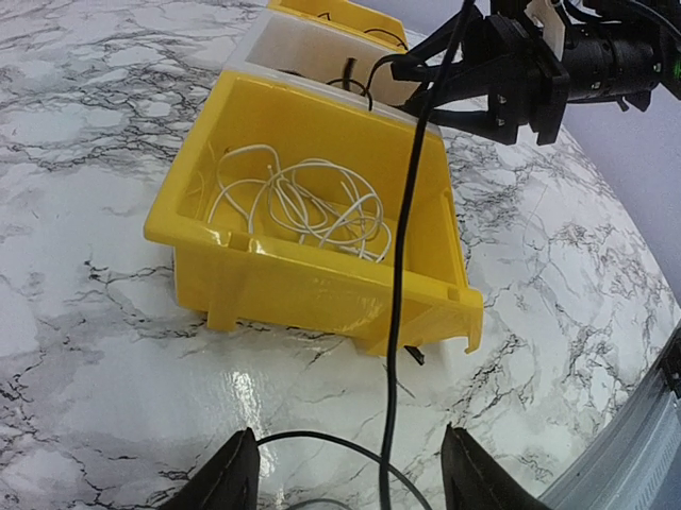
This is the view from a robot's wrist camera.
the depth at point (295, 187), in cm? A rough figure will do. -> 23 cm.
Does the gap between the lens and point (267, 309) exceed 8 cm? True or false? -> True.
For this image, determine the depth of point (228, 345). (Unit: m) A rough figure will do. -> 0.18 m.
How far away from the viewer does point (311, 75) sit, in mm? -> 287 mm.
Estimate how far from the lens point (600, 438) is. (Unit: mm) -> 244 mm.
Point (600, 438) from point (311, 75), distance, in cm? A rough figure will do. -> 42 cm.
